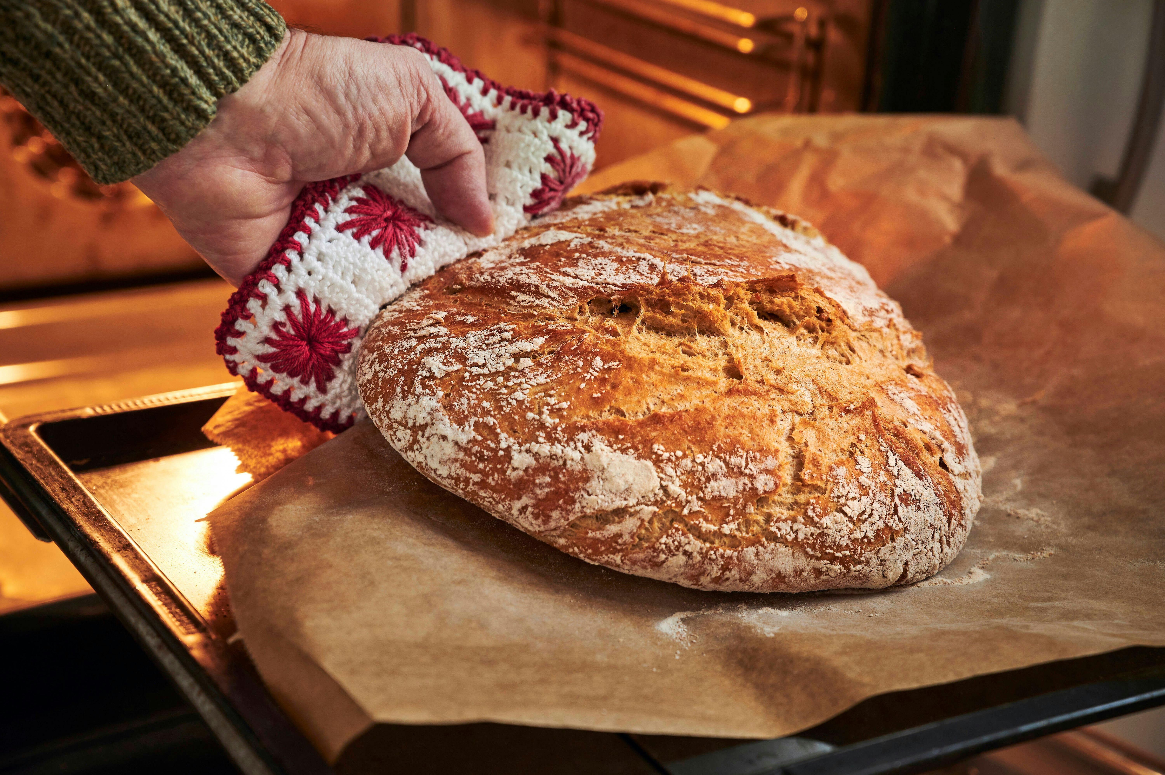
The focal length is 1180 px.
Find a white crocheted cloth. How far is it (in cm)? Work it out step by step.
Pixel: (390, 241)
Edges: (240, 374), (562, 95)
Size in pixels = √((562 − 240)² + (374 − 95)²) = 426 px
Actual size ≈ 18.4 cm
Depth = focal length × actual size ÷ size in pixels = 1180 × 18.4 ÷ 426 = 51.0 cm
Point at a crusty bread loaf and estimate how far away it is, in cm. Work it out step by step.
Pixel: (680, 399)
Edges: (373, 324), (979, 473)
Size in pixels = √((979 − 373)² + (473 − 324)²) = 624 px
Actual size ≈ 24.7 cm
Depth = focal length × actual size ÷ size in pixels = 1180 × 24.7 ÷ 624 = 46.7 cm
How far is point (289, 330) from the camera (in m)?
0.49
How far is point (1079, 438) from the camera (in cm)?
57.4
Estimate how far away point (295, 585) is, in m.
0.41
